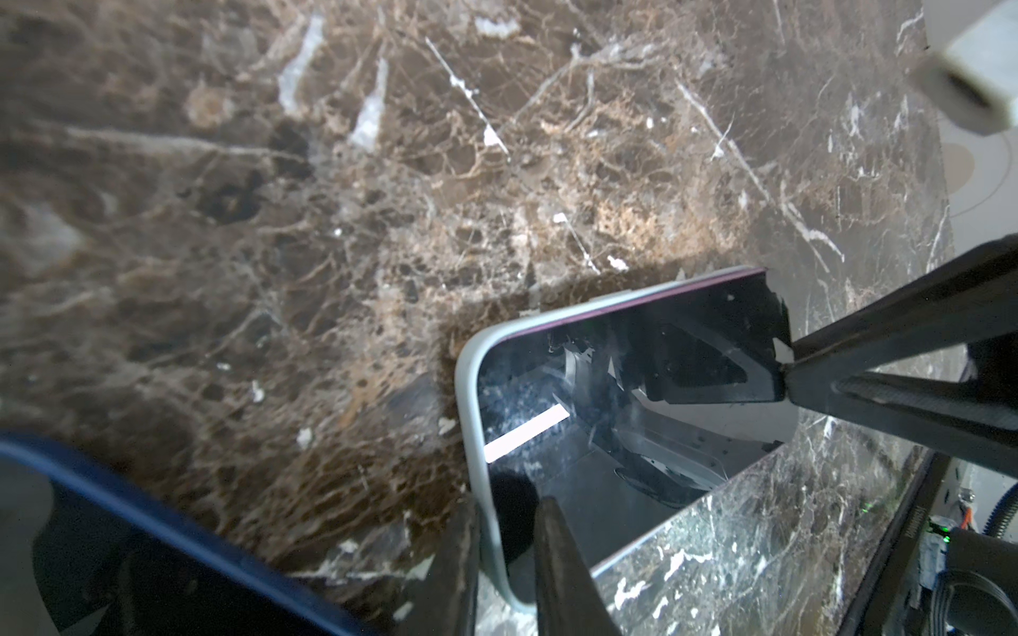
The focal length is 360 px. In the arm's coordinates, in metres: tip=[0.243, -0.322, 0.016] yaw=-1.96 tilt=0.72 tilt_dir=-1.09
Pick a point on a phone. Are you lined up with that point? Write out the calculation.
Phone: pixel (620, 398)
Spot straight below the gripper: (501, 523)
Offset right in the image: about 0.041 m
Offset up in the image: about 0.027 m
Image right, in the arm's axes = (cos(yaw), sin(yaw)) = (cos(-1.96), sin(-1.96)) = (-0.379, -0.925)
Image up, in the arm's axes = (-sin(yaw), cos(yaw)) = (0.925, -0.379)
Move = offset right * image right + offset up * image up = 0.041 * (-0.379, -0.925) + 0.027 * (0.925, -0.379) = (0.009, -0.048) m
New position = tip + move = (0.243, -0.322) + (0.009, -0.048) = (0.252, -0.370) m
Distance to move = sqrt(0.009^2 + (-0.048)^2) = 0.049 m
Lined up (within 0.02 m)? 0.049 >= 0.02, so no
